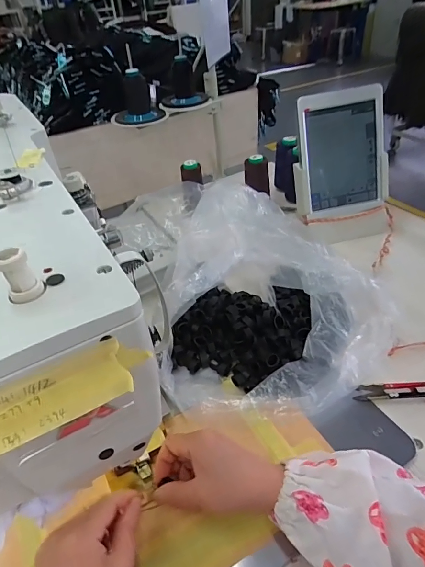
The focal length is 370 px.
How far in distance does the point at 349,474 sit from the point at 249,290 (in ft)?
1.036

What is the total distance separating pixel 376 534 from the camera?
0.270 metres

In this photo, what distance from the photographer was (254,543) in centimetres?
32.6

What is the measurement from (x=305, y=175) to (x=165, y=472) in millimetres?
508

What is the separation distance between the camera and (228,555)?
0.324m

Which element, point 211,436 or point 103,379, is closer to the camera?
point 103,379

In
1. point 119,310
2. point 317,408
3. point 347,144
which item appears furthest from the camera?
point 347,144

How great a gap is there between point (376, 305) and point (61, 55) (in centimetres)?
88.3

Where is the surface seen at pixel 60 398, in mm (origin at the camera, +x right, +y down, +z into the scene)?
(-85, 64, 207)

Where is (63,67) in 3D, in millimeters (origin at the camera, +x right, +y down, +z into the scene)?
(-344, -497, 855)

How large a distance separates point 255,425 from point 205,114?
0.807 meters

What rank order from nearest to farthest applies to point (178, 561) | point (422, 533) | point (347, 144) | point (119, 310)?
point (119, 310)
point (422, 533)
point (178, 561)
point (347, 144)

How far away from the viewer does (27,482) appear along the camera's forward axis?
24.4 cm

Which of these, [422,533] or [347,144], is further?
[347,144]

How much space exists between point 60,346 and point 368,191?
0.618 meters

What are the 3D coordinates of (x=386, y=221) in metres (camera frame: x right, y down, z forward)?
(0.314, -0.112, 0.669)

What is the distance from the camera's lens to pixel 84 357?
205mm

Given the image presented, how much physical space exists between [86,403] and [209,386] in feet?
0.844

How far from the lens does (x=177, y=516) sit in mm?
344

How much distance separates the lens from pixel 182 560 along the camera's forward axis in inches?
12.74

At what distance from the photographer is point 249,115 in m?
1.141

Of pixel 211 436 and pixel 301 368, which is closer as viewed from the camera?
pixel 211 436

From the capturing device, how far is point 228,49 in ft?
3.077
